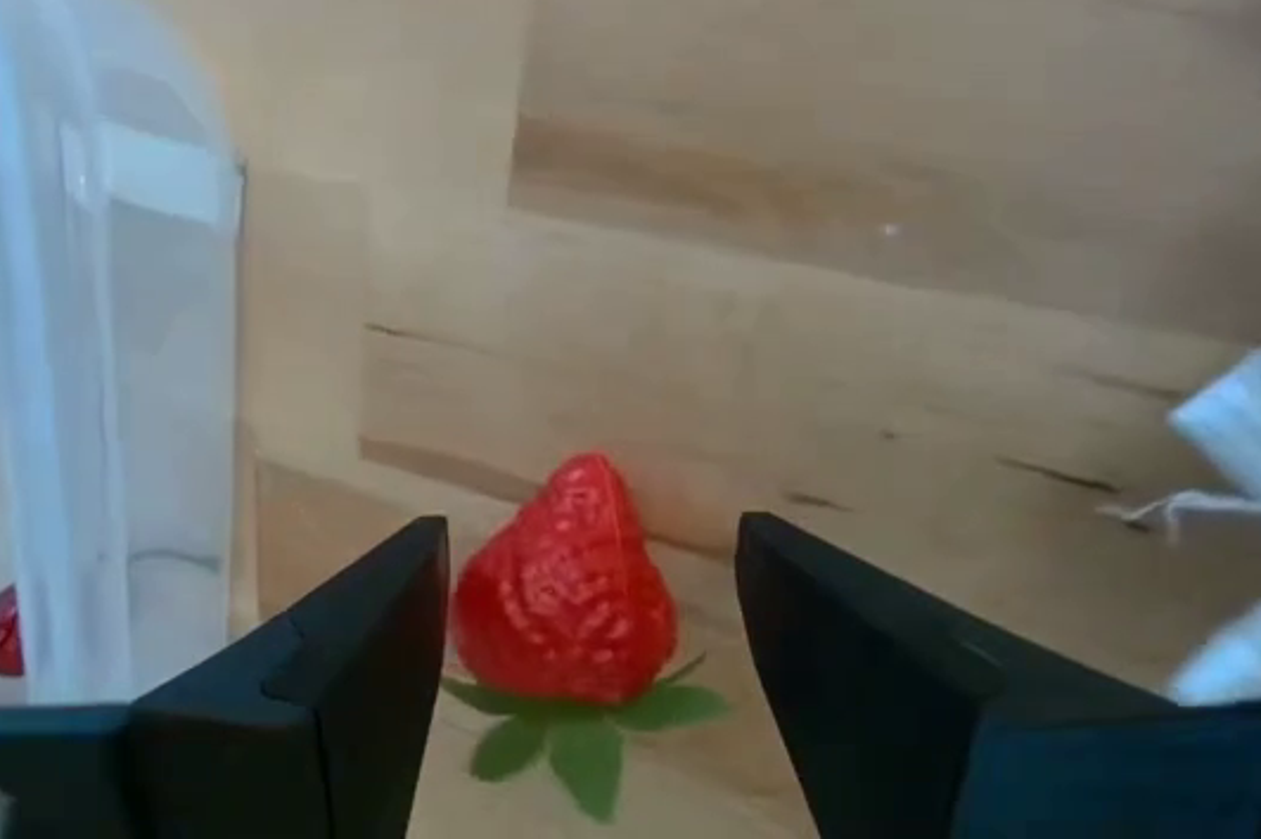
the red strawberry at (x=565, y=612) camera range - 105 mm
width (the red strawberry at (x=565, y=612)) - 30 mm
